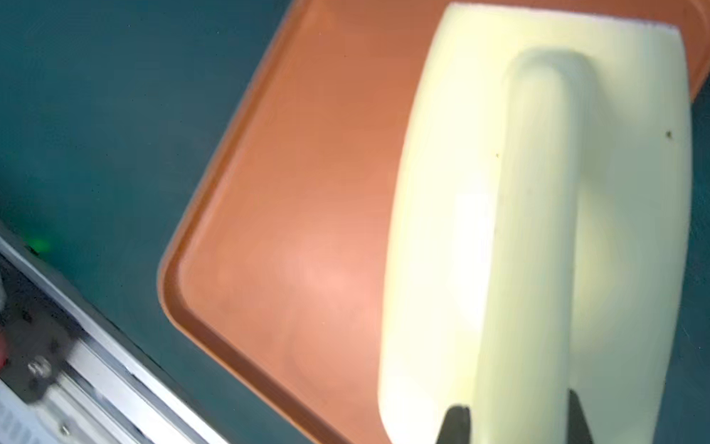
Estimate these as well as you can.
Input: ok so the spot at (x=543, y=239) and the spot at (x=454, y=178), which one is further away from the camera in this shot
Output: the spot at (x=454, y=178)
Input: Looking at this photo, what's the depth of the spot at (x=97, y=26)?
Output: 46.2 centimetres
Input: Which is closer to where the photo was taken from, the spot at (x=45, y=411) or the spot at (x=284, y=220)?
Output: the spot at (x=284, y=220)
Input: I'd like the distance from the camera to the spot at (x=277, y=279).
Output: 39.7 centimetres
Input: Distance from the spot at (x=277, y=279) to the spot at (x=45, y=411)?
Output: 23.8 centimetres
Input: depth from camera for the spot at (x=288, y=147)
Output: 38.6 centimetres
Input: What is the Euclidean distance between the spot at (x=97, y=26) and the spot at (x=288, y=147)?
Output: 20.9 centimetres
